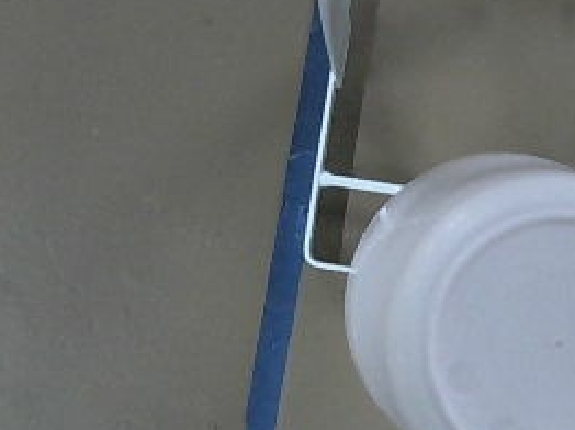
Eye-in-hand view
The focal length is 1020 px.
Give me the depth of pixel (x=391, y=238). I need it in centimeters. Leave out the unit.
19.5
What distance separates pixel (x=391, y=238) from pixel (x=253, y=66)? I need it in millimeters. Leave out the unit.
147
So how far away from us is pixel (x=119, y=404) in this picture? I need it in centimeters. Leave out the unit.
33.1
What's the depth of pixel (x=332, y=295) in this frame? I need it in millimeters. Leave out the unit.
326
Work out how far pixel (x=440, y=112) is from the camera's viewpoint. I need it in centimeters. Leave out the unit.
32.4
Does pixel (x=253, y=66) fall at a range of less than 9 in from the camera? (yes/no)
No.
